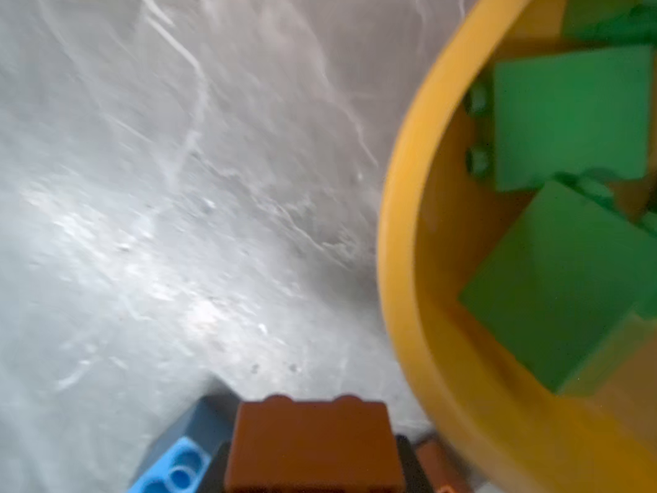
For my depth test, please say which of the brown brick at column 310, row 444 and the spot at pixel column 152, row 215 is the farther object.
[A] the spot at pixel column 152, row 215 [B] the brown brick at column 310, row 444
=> A
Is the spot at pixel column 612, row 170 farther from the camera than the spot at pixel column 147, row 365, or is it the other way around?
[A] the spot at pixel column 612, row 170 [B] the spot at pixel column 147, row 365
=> B
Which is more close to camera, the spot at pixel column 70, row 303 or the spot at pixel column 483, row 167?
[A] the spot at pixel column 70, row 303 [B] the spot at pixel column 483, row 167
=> B
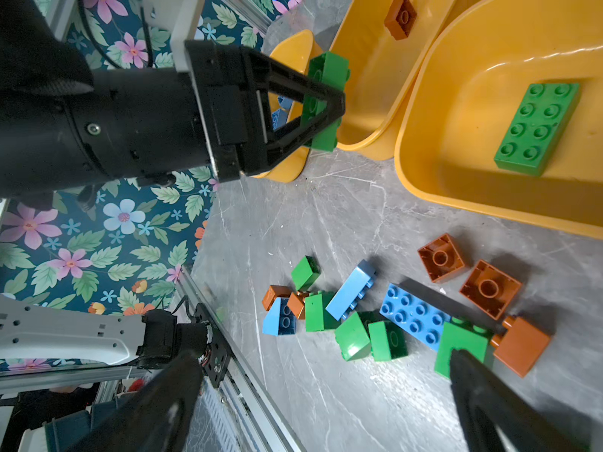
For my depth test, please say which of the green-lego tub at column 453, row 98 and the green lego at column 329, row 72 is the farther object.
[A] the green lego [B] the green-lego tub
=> B
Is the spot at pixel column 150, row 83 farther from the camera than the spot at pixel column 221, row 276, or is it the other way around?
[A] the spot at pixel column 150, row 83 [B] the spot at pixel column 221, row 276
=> B
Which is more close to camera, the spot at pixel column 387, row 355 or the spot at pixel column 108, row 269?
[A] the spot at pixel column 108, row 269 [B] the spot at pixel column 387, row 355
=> B
